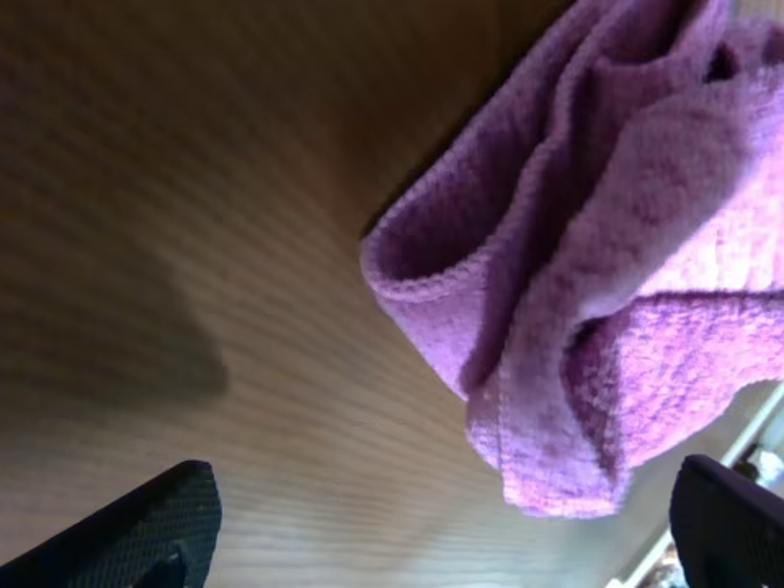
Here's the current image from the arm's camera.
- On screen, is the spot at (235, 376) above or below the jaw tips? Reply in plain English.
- The spot at (235, 376) appears above the jaw tips in the picture.
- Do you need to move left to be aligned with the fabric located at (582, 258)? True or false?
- False
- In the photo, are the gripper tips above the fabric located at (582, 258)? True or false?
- False.
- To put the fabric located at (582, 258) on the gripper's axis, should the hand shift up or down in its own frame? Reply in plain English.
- For pointing at the fabric located at (582, 258), the required vertical shift in the end effector's frame is up.
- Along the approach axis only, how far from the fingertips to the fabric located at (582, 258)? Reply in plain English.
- Counting only the direction the gripper points, the fabric located at (582, 258) is ahead of the jaw tips by 0.012 meters.
